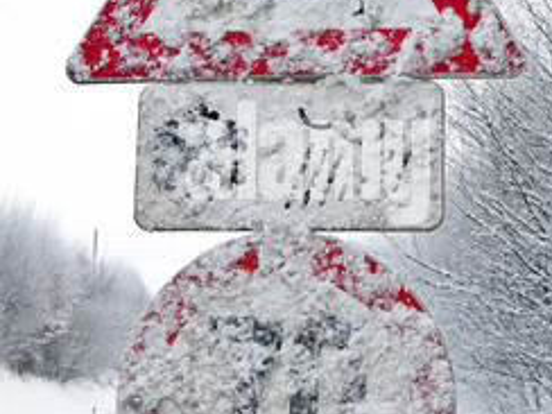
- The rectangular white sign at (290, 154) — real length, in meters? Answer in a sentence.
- It measures roughly 0.59 m.
